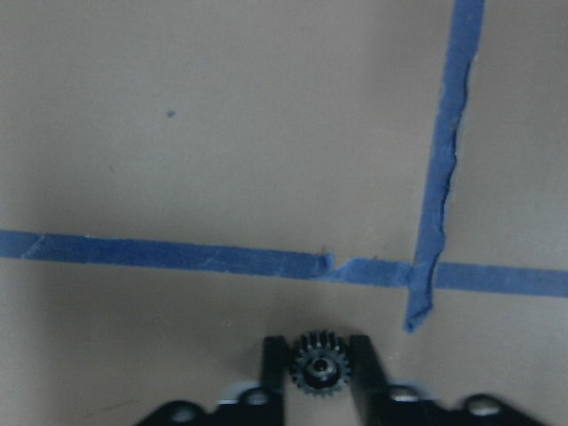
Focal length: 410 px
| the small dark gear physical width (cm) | 2.0 |
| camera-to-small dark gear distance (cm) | 12.8 |
